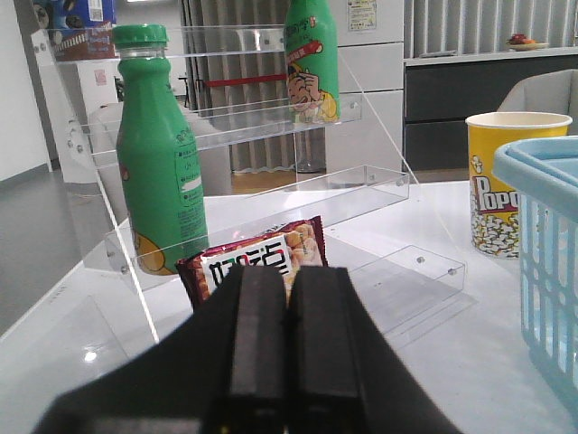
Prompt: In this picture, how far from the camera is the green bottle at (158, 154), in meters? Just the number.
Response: 0.355

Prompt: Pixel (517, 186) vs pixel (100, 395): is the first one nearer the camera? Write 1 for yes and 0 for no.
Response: 0

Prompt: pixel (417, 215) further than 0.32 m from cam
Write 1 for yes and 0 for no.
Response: 1

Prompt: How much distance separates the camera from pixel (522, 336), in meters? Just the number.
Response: 0.411

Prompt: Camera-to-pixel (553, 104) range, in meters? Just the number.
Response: 1.533

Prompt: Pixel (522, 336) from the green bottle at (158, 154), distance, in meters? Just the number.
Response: 0.363

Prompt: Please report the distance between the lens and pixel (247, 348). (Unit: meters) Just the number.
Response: 0.081

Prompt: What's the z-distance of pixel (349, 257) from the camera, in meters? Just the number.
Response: 0.628

